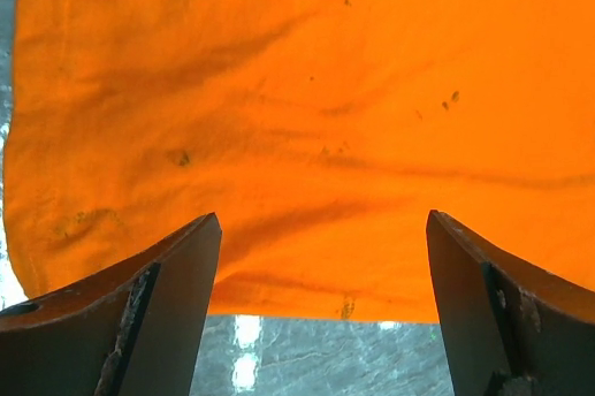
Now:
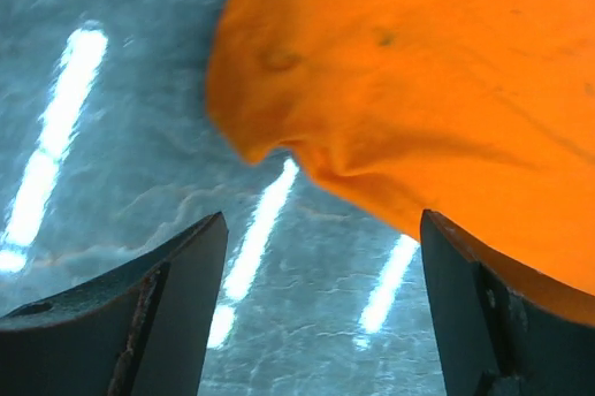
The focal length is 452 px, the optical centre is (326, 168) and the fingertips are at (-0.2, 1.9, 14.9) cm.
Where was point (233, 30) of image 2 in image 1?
[19, 215]
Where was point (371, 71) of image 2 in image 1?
[183, 190]
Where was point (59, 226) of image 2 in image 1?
out of view
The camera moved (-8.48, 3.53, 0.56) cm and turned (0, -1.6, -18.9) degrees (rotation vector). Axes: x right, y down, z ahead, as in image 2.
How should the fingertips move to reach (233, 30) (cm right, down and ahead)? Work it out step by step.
In image 1: (19, 215)
Lens distortion: small
With the camera's turn undone = (19, 215) rotated by (0, 1.6, 18.9) degrees = (38, 116)
Shift in x = 38 - 233 = -195 px
Pixels from centre = 38 - 326 = -288 px
Depth = (focal length * move right - pixels from centre * move ahead) / shift = (452 * (-8.48) - (-288) * 0.56) / (-195) = (-3832.96 - (-161.28)) / (-195) = -3671.68 / (-195) = 18.8 cm
Right of the camera = (x - centre x) * depth / focal length = (233 - 326) * 18.8 / 452 = -3.9 cm
Down from the camera = (y - centre y) * depth / focal length = (30 - 168) * 18.8 / 452 = -5.7 cm
Offset = (right, down, depth) - fingertips = (-3.9, -5.7, 18.8) - (-0.2, 1.9, 14.9) = (-3.7, -7.6, 3.9) cm
Is that point where the fingertips would close? no
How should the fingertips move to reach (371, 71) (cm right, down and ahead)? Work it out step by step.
In image 1: (183, 190)
Lens distortion: small
With the camera's turn undone = (183, 190) rotated by (0, 1.6, 18.9) degrees = (197, 145)
Shift in x = 197 - 371 = -174 px
Pixels from centre = 197 - 326 = -129 px
Depth = (focal length * move right - pixels from centre * move ahead) / shift = (452 * (-8.48) - (-129) * 0.56) / (-174) = (-3832.96 - (-72.24)) / (-174) = -3760.72 / (-174) = 21.6 cm
Right of the camera = (x - centre x) * depth / focal length = (371 - 326) * 21.6 / 452 = 2.2 cm
Down from the camera = (y - centre y) * depth / focal length = (71 - 168) * 21.6 / 452 = -4.6 cm
Offset = (right, down, depth) - fingertips = (2.2, -4.6, 21.6) - (-0.2, 1.9, 14.9) = (2.4, -6.5, 6.7) cm
Is that point where the fingertips would close? no
